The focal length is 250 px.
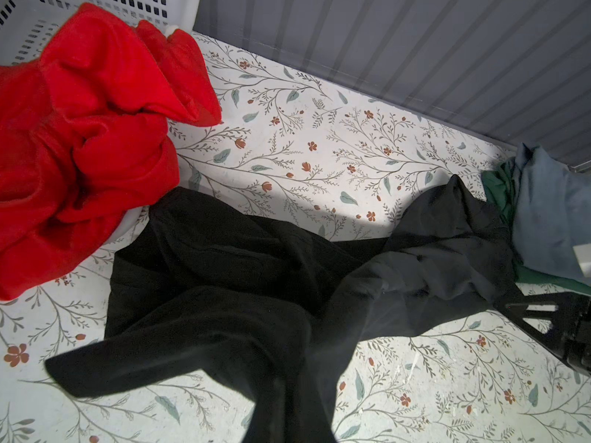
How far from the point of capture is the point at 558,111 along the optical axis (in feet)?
1.716

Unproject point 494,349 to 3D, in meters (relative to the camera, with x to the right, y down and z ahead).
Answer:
(0.306, 0.184, 0.394)

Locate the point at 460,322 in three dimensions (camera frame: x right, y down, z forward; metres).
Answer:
(0.251, 0.144, 0.390)

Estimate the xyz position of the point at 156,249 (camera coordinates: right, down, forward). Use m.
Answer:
(-0.153, 0.029, 0.270)

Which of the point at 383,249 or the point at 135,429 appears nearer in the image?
the point at 135,429

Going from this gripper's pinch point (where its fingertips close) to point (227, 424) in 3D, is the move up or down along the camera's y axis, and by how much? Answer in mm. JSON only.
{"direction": "down", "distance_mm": 149}

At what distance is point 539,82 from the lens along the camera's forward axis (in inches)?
18.52

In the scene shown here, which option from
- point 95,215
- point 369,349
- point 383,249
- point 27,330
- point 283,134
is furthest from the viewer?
point 283,134

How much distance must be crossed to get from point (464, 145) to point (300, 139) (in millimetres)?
365

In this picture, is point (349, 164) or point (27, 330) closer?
point (27, 330)

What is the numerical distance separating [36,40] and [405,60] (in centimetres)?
55.8

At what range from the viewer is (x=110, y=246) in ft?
0.903

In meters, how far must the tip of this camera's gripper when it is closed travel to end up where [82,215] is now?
0.175

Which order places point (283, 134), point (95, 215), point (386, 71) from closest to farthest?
point (95, 215), point (283, 134), point (386, 71)

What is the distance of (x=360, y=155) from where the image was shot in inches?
17.11

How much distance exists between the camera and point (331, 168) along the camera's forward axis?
1.334 feet

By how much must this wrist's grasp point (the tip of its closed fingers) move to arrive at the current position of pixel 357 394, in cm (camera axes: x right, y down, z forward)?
(8.0, 14.9, 21.6)

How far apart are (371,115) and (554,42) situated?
11.34 inches

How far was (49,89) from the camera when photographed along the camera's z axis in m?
0.150

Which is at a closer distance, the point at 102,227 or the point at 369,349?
the point at 102,227

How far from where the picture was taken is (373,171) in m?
0.433

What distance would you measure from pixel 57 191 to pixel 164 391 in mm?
206

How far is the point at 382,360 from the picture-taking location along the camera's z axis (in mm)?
333

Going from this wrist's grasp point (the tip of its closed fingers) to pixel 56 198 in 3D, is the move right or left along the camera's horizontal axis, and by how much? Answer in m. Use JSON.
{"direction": "left", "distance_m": 0.149}

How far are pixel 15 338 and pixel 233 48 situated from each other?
17.96 inches

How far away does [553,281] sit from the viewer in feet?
1.485

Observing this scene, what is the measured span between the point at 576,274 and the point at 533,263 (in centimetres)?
7.5
